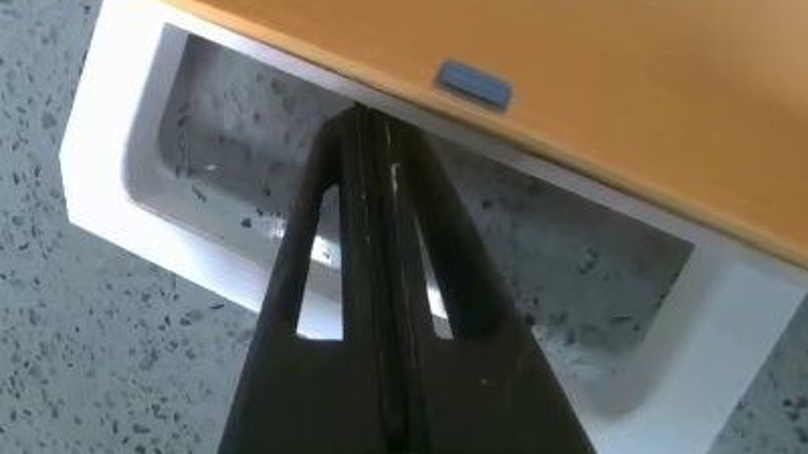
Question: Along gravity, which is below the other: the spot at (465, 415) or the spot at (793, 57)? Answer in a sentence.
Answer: The spot at (793, 57) is lower.

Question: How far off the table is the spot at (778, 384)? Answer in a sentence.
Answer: It's 0 millimetres up.

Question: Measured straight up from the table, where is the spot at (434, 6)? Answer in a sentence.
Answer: Its height is 25 millimetres.

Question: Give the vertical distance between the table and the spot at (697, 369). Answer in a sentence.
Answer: It's 31 millimetres up.

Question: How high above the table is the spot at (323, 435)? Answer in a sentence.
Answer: Its height is 106 millimetres.

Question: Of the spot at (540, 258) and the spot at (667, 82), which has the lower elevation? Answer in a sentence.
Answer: It's the spot at (540, 258).

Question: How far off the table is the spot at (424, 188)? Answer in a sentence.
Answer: Its height is 65 millimetres.

